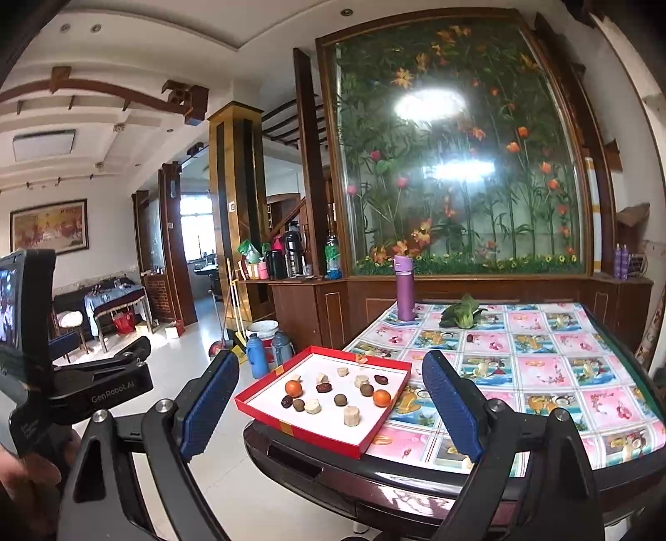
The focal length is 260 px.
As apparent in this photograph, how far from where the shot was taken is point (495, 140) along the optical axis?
3.983 ft

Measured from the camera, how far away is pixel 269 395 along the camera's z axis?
1.525 feet

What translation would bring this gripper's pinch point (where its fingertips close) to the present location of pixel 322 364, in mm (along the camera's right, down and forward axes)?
(-18, 158, 453)

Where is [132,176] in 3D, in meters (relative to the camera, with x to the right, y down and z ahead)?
(-3.771, -2.012, 3.498)

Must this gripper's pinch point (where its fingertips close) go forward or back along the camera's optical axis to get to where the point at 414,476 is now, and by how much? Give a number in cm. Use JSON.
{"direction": "forward", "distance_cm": 11.9}

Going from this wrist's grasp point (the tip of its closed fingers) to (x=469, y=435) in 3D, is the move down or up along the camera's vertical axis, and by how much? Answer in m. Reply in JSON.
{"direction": "down", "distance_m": 0.019}

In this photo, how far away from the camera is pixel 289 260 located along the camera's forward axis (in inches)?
83.69

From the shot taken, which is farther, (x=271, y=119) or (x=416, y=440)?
(x=271, y=119)

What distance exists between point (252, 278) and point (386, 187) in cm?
133.0

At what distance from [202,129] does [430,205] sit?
2738mm

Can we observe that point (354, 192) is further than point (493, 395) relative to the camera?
Yes

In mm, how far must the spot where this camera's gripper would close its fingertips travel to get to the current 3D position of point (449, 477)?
282

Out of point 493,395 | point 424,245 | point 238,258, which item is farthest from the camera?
point 238,258

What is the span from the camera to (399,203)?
64.28 inches

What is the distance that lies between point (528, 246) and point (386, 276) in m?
1.012

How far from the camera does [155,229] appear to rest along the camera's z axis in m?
3.605

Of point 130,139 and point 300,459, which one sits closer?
point 300,459

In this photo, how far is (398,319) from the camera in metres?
0.855

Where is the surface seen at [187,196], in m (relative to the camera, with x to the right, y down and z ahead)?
(-3.050, -1.818, 4.661)

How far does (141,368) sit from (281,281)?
185.0 cm

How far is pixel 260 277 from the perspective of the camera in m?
2.092

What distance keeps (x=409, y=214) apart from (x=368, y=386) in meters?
1.413

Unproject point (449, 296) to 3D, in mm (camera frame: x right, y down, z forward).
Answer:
(762, 92, 1505)

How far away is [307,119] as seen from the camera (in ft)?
5.864

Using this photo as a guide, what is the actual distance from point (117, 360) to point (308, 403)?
0.344 metres

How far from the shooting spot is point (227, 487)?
0.834m

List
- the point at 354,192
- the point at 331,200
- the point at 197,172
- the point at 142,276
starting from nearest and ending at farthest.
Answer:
1. the point at 354,192
2. the point at 331,200
3. the point at 142,276
4. the point at 197,172
